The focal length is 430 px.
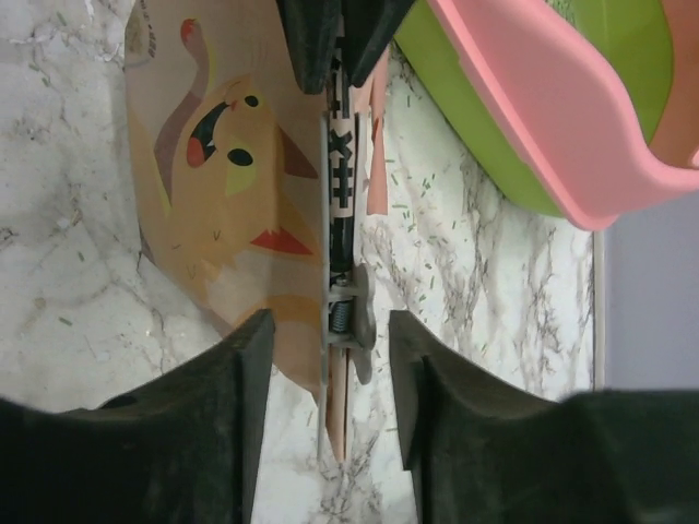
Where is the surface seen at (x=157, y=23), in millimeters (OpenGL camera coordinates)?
(-89, 111, -195)

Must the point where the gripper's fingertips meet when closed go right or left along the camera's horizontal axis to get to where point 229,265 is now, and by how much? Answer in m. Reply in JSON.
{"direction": "left", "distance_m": 0.049}

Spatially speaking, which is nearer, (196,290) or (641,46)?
(196,290)

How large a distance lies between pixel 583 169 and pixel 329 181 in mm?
274

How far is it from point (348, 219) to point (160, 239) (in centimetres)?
12.8

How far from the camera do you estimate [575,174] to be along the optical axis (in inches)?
13.44

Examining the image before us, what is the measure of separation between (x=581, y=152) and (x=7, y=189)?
376 mm

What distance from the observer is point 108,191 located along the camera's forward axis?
10.12 inches

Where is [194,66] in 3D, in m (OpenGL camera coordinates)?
(-0.070, 0.089, -0.192)

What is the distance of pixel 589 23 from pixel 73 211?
1.790ft

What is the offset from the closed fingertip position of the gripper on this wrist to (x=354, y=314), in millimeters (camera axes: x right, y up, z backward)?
(8, 0, -5)

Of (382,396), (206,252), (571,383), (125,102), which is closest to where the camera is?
(206,252)

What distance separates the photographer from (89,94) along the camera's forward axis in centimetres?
24.9

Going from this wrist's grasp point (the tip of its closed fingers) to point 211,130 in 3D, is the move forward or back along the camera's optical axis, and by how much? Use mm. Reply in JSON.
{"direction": "forward", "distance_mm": 45}

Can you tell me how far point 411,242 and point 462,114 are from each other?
0.117m

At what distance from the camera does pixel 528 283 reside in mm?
472

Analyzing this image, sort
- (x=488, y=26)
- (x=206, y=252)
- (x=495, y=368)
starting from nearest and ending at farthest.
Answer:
(x=206, y=252) → (x=488, y=26) → (x=495, y=368)

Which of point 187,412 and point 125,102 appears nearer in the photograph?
point 187,412

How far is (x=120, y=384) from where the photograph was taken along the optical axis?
0.265 m

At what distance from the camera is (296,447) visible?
0.332m

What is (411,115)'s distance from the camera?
1.230 ft

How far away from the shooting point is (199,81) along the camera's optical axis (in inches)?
7.64

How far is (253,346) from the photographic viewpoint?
0.111 meters

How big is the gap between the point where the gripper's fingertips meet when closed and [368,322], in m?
0.014

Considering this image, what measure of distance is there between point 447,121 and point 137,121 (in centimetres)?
26.9

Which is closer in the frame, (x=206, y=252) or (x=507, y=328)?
(x=206, y=252)

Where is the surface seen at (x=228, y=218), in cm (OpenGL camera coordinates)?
(-5.4, 2.0, -19.0)
